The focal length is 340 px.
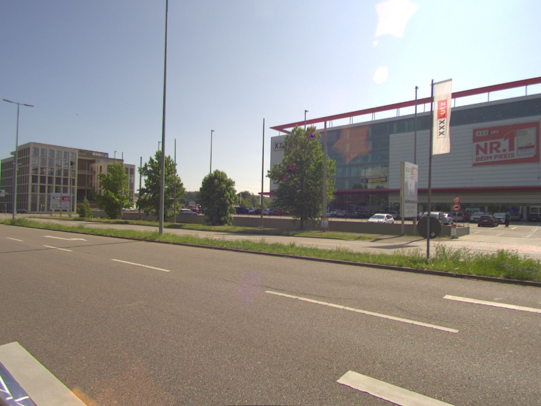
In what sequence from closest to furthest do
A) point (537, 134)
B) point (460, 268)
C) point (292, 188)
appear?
point (460, 268) → point (292, 188) → point (537, 134)

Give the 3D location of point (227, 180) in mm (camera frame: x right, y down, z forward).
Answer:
(-5461, -2698, 42423)

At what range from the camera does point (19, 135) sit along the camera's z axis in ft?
112

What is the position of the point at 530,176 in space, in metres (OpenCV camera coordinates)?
(51.79, -5.19, 68.69)

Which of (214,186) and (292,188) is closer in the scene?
(292,188)

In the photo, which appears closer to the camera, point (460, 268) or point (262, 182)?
point (460, 268)

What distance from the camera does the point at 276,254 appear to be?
10.4 meters

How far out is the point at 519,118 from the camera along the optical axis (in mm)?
70270

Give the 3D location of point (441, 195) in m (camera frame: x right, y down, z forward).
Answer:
(39.32, -1.76, 78.89)

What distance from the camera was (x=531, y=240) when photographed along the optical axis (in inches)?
989

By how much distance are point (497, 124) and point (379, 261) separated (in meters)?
80.1

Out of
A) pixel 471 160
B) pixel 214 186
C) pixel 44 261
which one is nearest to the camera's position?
pixel 44 261

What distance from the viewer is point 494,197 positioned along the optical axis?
72.3 meters

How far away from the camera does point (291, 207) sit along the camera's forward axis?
106 ft

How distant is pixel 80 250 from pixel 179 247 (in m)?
3.54

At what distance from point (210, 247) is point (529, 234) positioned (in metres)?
32.7

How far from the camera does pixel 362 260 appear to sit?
29.4ft

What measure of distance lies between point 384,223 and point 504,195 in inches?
2037

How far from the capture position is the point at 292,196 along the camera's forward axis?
103 ft

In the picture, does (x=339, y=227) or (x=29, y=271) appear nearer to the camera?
(x=29, y=271)

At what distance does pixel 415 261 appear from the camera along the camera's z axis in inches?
339

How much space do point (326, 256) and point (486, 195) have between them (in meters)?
77.9

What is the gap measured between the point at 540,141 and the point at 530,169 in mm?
5508
